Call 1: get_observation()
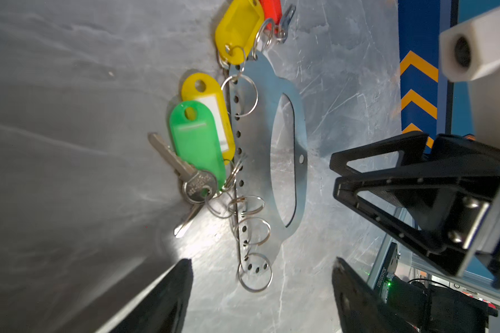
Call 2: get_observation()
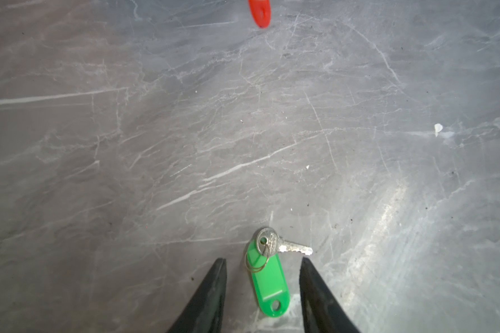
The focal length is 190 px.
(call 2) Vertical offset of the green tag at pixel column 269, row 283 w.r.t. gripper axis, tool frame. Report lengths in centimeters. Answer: down: 4 cm
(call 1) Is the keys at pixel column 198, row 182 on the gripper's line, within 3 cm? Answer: no
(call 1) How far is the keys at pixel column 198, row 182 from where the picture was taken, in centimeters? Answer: 10 cm
